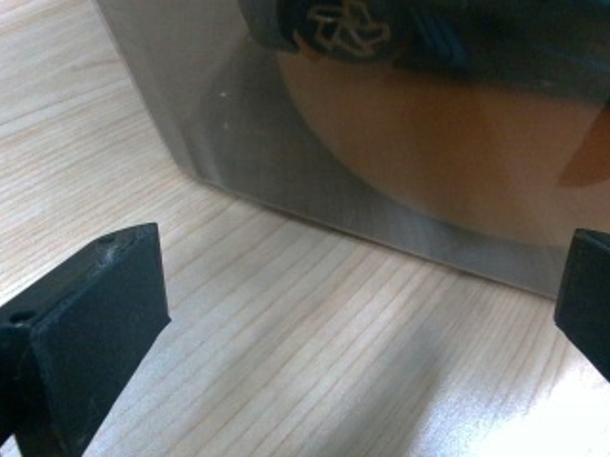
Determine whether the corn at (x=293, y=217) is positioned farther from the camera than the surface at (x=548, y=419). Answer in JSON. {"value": null}
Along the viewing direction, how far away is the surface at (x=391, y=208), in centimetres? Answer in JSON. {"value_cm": 11.7}
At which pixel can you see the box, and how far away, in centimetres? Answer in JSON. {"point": [450, 172], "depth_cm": 9.2}
